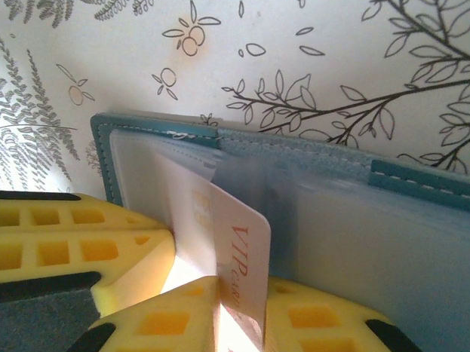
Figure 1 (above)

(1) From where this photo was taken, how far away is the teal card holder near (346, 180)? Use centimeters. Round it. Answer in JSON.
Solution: {"estimate_cm": 7}
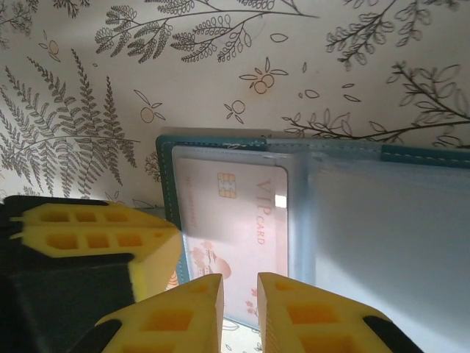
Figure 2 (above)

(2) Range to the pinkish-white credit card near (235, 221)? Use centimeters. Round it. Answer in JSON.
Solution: {"estimate_cm": 13}
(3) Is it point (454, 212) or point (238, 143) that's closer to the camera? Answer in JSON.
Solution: {"estimate": "point (454, 212)"}
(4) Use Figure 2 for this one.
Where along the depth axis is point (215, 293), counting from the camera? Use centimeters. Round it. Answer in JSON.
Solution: {"estimate_cm": 8}
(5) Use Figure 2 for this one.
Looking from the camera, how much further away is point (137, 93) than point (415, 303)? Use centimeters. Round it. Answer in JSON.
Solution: {"estimate_cm": 4}
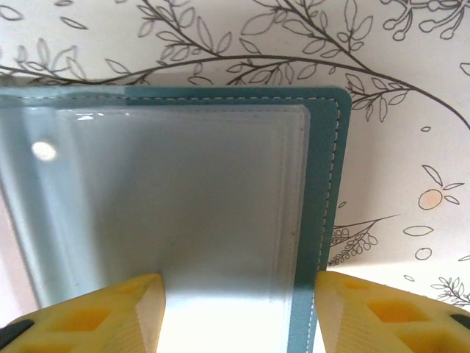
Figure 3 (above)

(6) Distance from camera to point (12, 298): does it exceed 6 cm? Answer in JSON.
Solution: {"estimate": true}
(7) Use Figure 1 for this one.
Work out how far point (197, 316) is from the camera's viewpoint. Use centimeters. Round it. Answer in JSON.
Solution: {"estimate_cm": 7}
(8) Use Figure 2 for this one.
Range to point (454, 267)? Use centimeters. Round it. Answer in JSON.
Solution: {"estimate_cm": 10}
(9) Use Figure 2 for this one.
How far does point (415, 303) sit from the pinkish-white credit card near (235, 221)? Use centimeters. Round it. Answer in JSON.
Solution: {"estimate_cm": 8}
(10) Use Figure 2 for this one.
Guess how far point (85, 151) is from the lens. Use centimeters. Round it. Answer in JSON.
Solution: {"estimate_cm": 18}
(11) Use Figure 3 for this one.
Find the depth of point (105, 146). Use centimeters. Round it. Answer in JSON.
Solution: {"estimate_cm": 8}
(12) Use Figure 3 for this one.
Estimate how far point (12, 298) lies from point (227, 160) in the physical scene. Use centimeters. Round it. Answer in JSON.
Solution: {"estimate_cm": 9}
